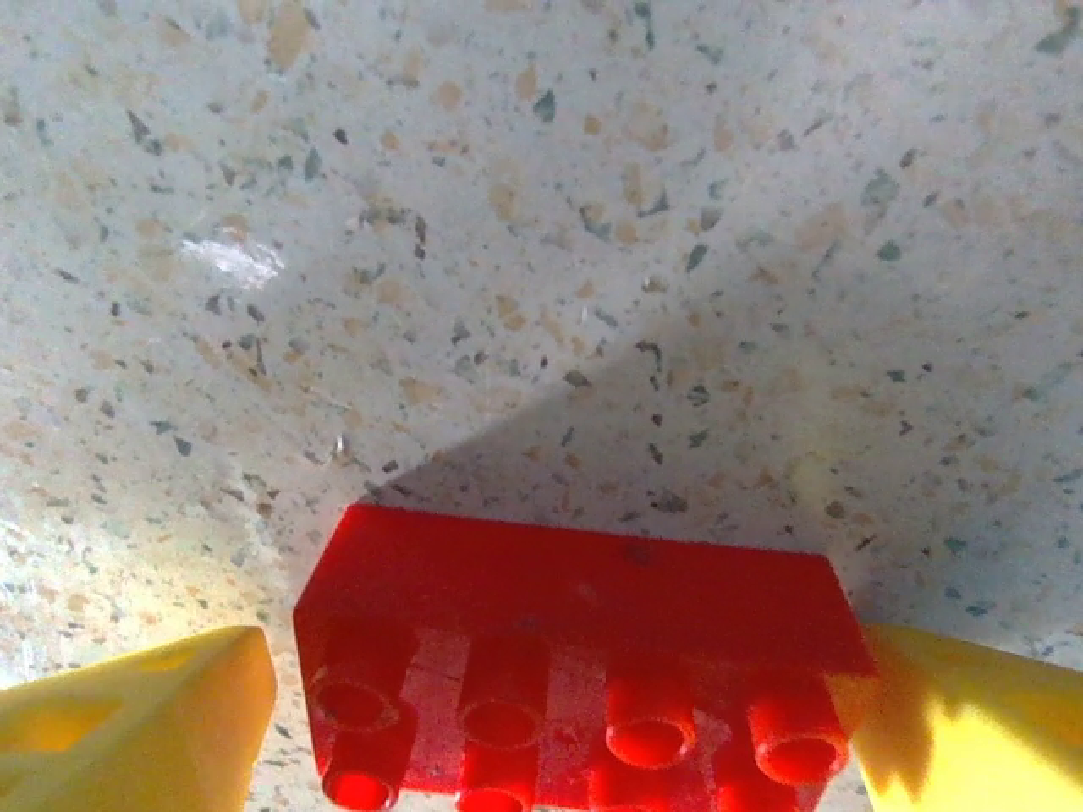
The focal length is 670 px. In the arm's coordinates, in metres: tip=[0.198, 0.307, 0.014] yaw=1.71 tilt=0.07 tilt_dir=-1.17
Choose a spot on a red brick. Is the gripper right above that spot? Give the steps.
Red brick: pixel (576, 652)
Going straight down, the gripper lands at: (553, 658)
Gap right in the image ≈ 0.003 m
Gap up in the image ≈ 0.018 m
Image right, in the arm's axes = (cos(yaw), sin(yaw)) = (cos(1.71), sin(1.71)) = (-0.139, 0.990)
Image up, in the arm's axes = (-sin(yaw), cos(yaw)) = (-0.990, -0.139)
Move = gap right × image right + gap up × image up = 0.003 × (-0.139, 0.990) + 0.018 × (-0.990, -0.139) = (-0.018, 0.000) m
Target = tip + move = (0.198, 0.307) + (-0.018, 0.000) = (0.180, 0.307) m
Distance to move = √((-0.018)² + 0.000²) = 0.018 m
Lined up (within 0.02 m)? 0.018 < 0.02, so yes
